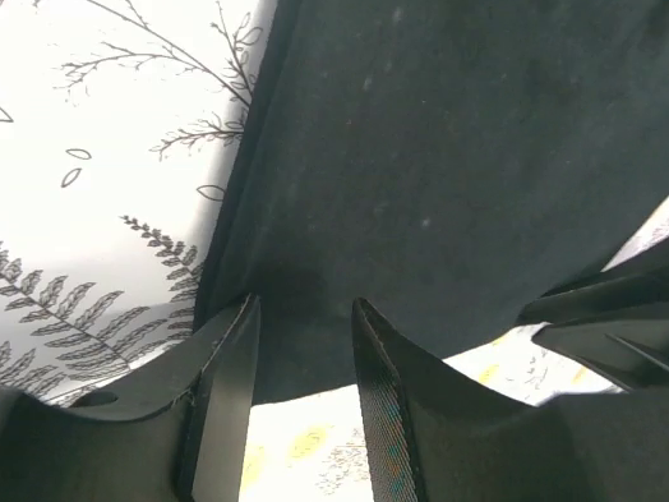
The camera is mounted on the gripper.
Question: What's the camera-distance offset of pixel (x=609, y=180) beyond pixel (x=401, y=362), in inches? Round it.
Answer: 6

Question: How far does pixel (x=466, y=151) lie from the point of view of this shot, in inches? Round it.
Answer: 7

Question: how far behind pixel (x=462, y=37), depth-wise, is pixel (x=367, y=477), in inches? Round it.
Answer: 6

